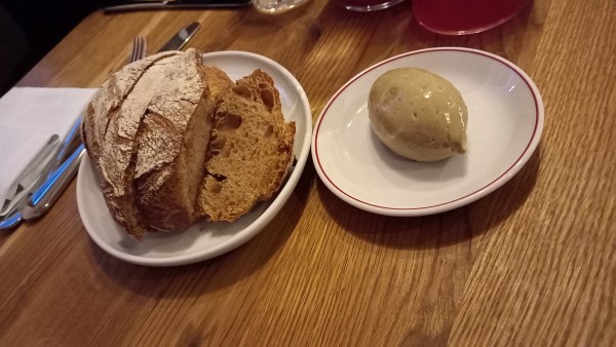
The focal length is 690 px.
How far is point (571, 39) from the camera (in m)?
0.544
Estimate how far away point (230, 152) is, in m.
0.526
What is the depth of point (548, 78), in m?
0.524
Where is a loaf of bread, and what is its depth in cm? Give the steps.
Position in the image: (185, 142)
Endpoints: (86, 146), (292, 138)
Size in pixels = sqrt((292 - 86)**2 + (146 - 138)**2) = 206 px
Real size ~ 15.3 cm
Depth = focal length * real size / size in pixels = 690 * 15.3 / 206 = 51.2 cm
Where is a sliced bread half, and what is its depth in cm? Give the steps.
Position in the image: (245, 148)
Endpoints: (228, 221), (263, 71)
Size in pixels = sqrt((263 - 228)**2 + (221 - 71)**2) = 154 px
Real size ~ 11.7 cm
Depth = focal length * real size / size in pixels = 690 * 11.7 / 154 = 52.4 cm
